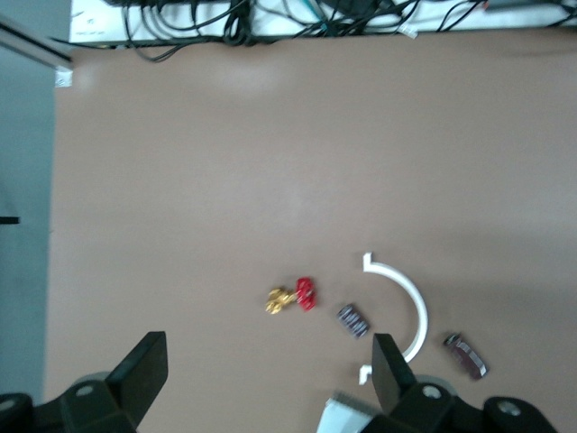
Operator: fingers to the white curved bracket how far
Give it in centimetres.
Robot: I estimate 38.3cm.
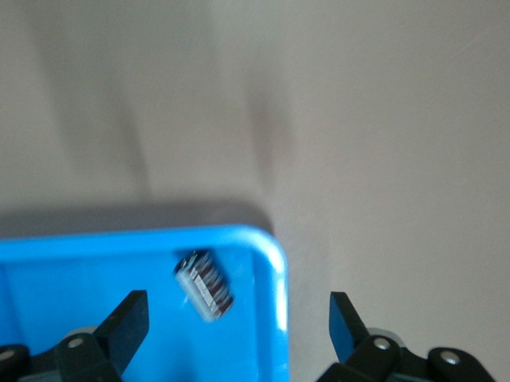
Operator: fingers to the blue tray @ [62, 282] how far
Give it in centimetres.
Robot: I estimate 16.5cm.
